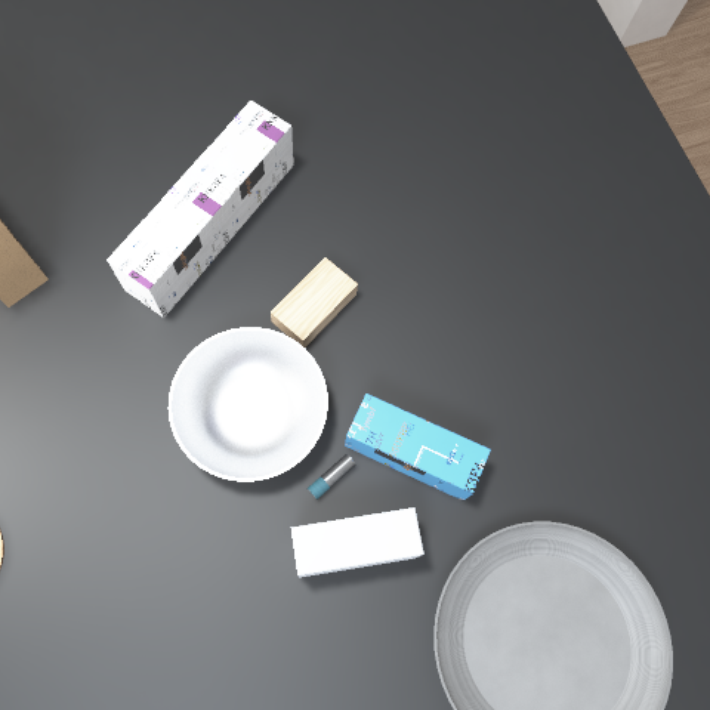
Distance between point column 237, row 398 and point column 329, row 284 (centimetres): 14.7
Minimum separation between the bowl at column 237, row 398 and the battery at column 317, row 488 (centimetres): 3.1
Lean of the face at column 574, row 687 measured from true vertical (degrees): 90
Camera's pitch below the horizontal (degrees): 71
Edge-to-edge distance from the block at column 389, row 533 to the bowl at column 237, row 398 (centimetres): 4.9
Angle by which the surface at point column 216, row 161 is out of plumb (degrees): 90
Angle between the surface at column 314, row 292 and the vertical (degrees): 90
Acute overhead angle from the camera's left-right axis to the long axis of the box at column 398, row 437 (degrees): 24
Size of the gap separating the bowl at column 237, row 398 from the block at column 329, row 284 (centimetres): 1.5
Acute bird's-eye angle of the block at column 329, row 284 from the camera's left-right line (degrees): 49
